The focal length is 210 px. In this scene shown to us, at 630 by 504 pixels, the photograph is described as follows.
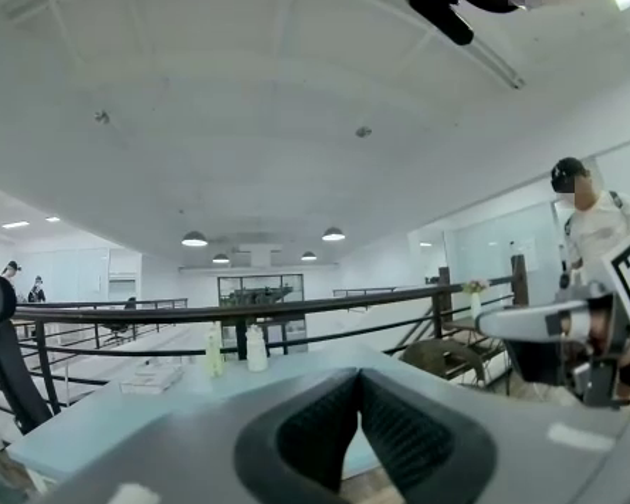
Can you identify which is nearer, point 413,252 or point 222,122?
point 222,122

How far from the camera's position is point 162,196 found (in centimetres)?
492.1

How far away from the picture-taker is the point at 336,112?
307.7 centimetres

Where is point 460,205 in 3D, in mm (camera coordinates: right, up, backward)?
(2581, 891, -3263)

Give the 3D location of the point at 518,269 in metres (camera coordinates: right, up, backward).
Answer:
(2.742, -0.202, -2.108)

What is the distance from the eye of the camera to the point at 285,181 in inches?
199.42

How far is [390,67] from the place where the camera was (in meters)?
2.168

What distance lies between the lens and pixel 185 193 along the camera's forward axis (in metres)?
5.039

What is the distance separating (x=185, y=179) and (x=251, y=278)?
159.11 inches

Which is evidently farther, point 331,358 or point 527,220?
point 527,220

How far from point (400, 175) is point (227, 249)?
6.197m

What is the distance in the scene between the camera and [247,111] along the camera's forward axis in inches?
117.70

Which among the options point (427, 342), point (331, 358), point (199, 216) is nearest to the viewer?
point (331, 358)

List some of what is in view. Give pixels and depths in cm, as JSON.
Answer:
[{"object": "black railing", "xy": [179, 315], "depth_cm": 107.7}]

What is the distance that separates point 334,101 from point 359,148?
1.278 metres

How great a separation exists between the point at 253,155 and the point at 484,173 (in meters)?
4.204

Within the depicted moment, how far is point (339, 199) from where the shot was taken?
600.8cm

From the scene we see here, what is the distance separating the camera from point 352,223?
6.978m
